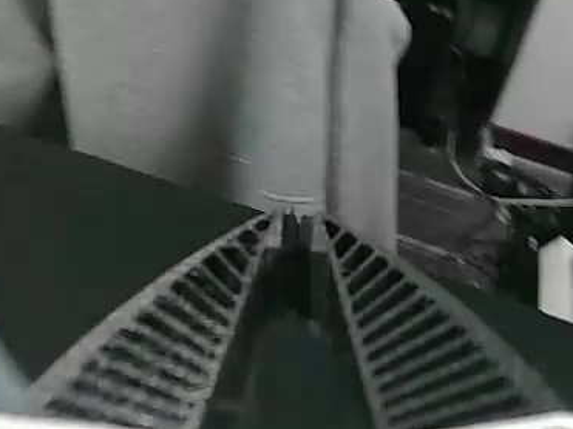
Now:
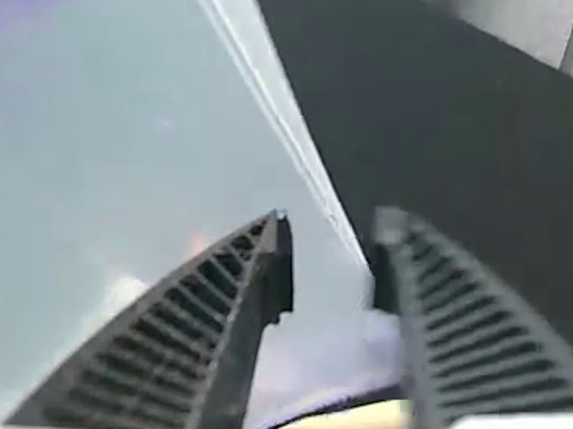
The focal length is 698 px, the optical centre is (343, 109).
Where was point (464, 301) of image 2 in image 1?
on the gripper
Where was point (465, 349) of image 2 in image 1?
on the gripper
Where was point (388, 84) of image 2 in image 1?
hidden
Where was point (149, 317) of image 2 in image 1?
on the gripper
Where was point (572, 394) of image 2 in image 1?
on the gripper
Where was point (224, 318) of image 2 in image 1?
on the gripper
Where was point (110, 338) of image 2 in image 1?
on the gripper
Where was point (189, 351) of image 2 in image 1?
on the gripper
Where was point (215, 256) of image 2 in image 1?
on the gripper
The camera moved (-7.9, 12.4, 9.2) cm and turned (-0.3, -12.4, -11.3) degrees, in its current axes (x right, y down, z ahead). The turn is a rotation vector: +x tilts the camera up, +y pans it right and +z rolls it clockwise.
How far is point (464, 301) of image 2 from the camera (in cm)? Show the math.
Same point in image 1: it moves with the camera, so can't triangulate
Depth by eye ≈ 10.0 cm
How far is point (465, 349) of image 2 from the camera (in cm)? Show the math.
Same point in image 1: it moves with the camera, so can't triangulate
Depth by eye ≈ 9.2 cm
